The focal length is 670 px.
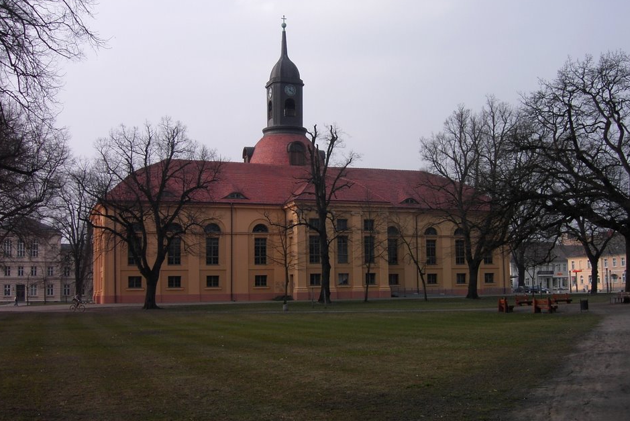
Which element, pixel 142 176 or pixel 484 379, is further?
pixel 142 176

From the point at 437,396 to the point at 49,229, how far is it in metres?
48.8

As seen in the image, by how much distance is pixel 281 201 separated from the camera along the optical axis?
2675 inches

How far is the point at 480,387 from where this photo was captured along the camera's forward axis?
11669 mm

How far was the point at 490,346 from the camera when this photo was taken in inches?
705

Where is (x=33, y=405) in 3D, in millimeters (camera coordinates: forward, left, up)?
(10751, 4486, -3105)

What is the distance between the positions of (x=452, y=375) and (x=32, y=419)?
750cm

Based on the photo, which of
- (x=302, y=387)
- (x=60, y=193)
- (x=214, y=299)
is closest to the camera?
(x=302, y=387)

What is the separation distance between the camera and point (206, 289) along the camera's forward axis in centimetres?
6500

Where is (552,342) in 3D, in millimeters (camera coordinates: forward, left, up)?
(18179, -6406, -3565)

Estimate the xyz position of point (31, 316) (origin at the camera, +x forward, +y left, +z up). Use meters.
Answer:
(39.50, 16.60, -6.21)

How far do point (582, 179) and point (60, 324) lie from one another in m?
25.9

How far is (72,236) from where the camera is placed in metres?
67.9

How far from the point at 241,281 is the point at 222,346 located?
47.3 m

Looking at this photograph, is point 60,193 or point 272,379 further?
point 60,193

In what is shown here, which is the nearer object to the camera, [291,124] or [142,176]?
[142,176]

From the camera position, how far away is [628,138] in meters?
33.9

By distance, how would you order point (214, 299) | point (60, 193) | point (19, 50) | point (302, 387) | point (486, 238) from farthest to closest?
point (214, 299) > point (60, 193) > point (486, 238) > point (19, 50) > point (302, 387)

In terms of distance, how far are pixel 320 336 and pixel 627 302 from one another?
21.3 meters

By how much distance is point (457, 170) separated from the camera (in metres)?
55.3

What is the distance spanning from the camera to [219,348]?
18690 mm

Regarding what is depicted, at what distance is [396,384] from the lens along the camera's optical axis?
12.2 metres

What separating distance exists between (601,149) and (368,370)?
26.1 meters
